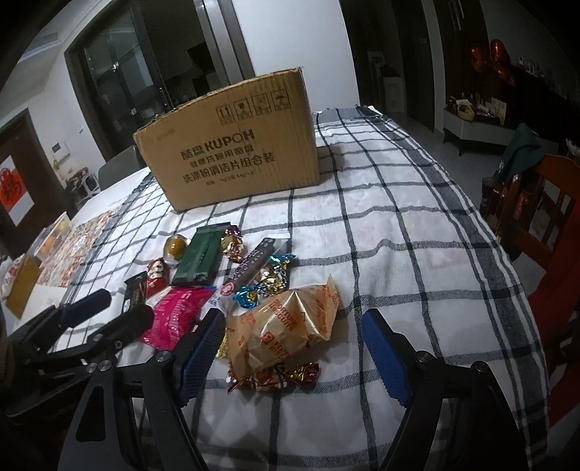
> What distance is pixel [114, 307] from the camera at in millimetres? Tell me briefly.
The camera is 208 mm from pixel [114, 307].
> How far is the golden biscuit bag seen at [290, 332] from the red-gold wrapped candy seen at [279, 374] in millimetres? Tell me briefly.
~30 mm
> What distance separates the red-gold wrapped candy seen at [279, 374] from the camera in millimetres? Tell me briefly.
That's 122 mm.
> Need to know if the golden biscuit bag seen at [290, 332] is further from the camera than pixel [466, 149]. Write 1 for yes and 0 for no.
0
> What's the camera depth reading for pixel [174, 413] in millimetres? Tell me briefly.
I'd estimate 46 mm.
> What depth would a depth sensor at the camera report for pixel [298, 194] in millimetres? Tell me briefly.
Close to 276 mm.
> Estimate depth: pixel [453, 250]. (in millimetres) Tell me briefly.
That's 166 mm.
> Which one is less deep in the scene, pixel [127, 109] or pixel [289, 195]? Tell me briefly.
That would be pixel [289, 195].
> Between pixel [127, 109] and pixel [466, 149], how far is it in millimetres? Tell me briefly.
I'd say 3156 mm.
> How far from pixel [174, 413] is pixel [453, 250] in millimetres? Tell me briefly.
I'd say 222 mm.
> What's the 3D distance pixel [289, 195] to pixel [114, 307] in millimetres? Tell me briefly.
Roughly 272 mm.
